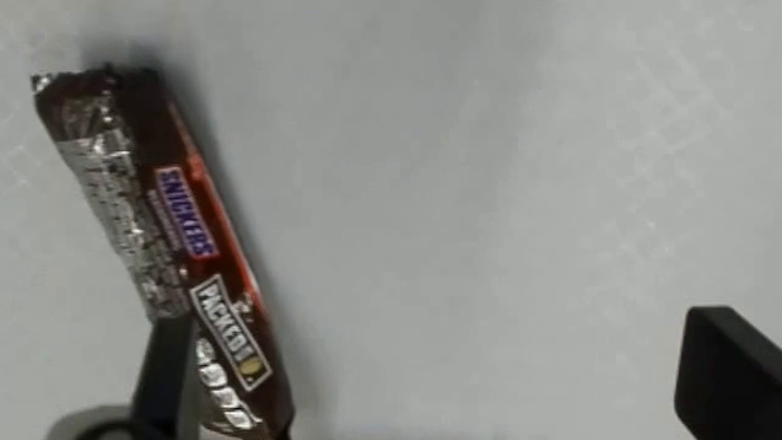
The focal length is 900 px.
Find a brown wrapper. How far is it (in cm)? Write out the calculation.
Pixel: (107, 107)
Endpoints: (133, 279), (231, 227)
Apparent size = √((231 − 133)² + (279 − 227)²) = 111 px
Actual size ≈ 3.3 cm
Distance = focal length × actual size / apparent size = 900 × 3.3 / 111 = 26.8 cm
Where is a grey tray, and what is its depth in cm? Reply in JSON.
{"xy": [598, 62], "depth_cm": 24.7}
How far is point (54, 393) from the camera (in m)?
0.32
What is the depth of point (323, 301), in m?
0.29
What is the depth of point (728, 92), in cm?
24.5
